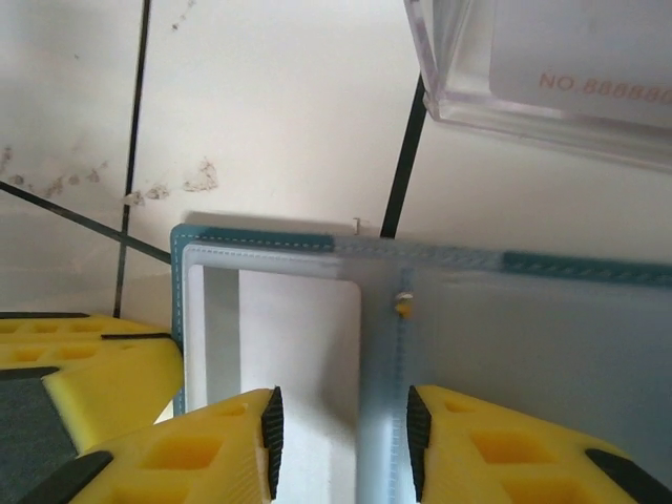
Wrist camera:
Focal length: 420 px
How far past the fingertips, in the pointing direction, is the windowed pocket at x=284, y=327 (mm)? About 26 millimeters.
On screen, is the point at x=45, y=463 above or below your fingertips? Below.
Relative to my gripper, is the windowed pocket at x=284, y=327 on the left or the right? Left.
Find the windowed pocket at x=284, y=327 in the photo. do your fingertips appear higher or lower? Lower.
